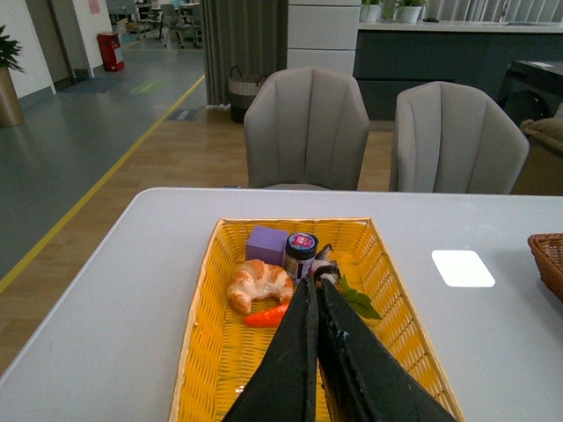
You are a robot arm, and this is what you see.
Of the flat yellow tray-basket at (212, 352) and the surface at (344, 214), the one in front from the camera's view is the flat yellow tray-basket at (212, 352).
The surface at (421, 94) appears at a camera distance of 40.4 in.
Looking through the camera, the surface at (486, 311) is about 21.2 in away.
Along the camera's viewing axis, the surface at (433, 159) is 42.4 in out.
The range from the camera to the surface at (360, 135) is 42.4 in.
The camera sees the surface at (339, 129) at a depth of 44.2 in.
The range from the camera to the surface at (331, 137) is 45.3 in.
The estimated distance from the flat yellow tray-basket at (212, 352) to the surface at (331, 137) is 34.3 in.
